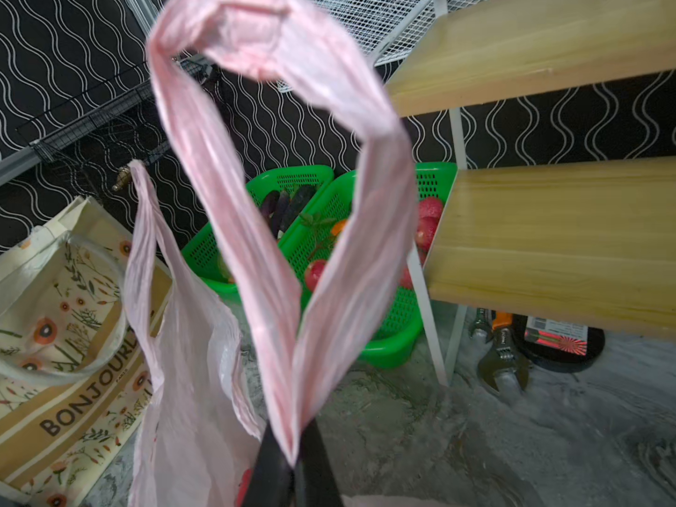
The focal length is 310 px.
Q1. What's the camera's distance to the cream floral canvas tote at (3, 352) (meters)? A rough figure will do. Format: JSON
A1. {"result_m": 0.30}

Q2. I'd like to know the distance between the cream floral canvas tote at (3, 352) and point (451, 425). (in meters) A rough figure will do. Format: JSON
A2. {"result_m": 0.51}

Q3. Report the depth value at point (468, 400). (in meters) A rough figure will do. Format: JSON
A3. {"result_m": 0.40}

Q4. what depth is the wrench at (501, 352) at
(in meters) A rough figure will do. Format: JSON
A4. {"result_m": 0.42}

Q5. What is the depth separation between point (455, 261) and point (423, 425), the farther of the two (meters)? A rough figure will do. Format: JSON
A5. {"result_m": 0.06}

